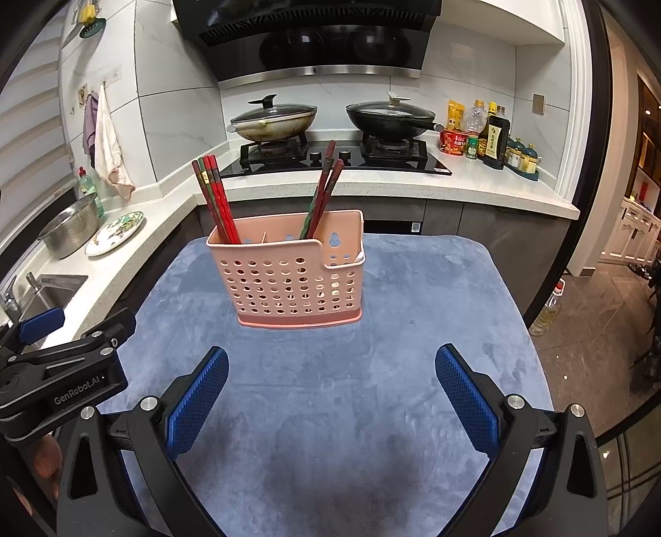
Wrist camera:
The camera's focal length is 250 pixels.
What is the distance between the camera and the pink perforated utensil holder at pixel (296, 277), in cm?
30.0
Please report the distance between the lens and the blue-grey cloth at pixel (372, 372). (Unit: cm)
30.5
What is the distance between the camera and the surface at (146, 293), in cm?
48.4
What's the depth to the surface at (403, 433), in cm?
24.1
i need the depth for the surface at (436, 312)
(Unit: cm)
36.8
